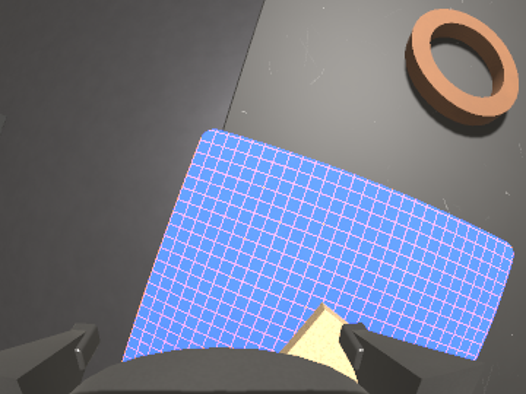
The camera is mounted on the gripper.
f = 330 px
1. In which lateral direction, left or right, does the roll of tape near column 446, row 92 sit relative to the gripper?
right
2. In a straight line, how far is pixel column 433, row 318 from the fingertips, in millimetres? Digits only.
197
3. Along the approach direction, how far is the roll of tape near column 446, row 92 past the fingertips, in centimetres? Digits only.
11.4
